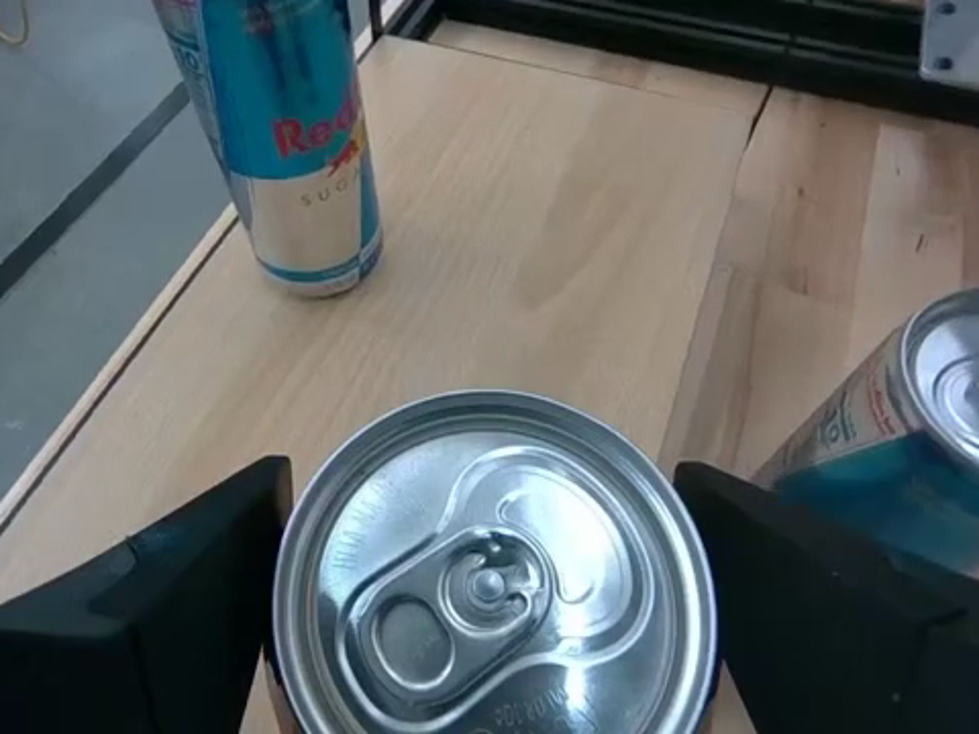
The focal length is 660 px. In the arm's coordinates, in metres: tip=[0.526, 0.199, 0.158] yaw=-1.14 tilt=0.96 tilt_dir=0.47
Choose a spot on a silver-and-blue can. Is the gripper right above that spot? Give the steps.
Silver-and-blue can: pixel (929, 455)
Where the gripper would land: (485, 488)
Error right in the picture: about 0.093 m
Error up in the picture: about 0.016 m
Picture right, in the arm's axes = (cos(yaw), sin(yaw)) = (cos(-1.14), sin(-1.14)) = (0.418, -0.909)
Picture up, in the arm's axes = (-sin(yaw), cos(yaw)) = (0.909, 0.418)
Move = error right * picture right + error up * picture up = 0.093 * (0.418, -0.909) + 0.016 * (0.909, 0.418) = (0.053, -0.078) m
Goal = tip + move = (0.526, 0.199) + (0.053, -0.078) = (0.579, 0.121) m
Length of the move = sqrt(0.053^2 + (-0.078)^2) = 0.094 m
Lined up (within 0.02 m)? 0.094 >= 0.02, so no
